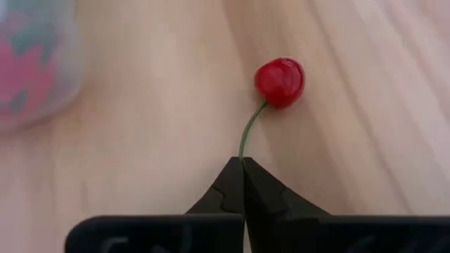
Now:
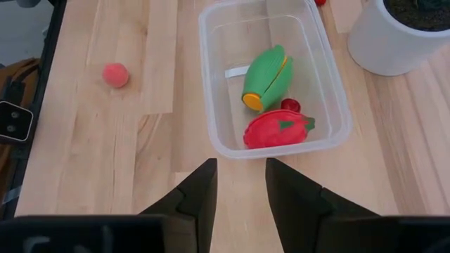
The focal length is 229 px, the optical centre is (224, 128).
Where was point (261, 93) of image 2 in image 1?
out of view
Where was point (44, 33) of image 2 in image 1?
out of view
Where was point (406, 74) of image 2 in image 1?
out of view
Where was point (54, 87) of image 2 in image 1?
out of view
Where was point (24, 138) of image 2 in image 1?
out of view
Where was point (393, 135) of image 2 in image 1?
[262, 34]
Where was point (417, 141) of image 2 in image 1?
[307, 35]
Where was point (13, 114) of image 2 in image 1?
out of view
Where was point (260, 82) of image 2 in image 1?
out of view
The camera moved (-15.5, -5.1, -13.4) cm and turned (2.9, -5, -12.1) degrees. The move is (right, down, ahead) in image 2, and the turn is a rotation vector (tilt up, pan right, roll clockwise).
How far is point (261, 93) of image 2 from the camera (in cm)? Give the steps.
Match in image 1: out of view, so can't triangulate
Depth ≈ 24.6 cm
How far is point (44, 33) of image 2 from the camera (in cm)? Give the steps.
Match in image 1: out of view, so can't triangulate
Depth ≈ 37.9 cm
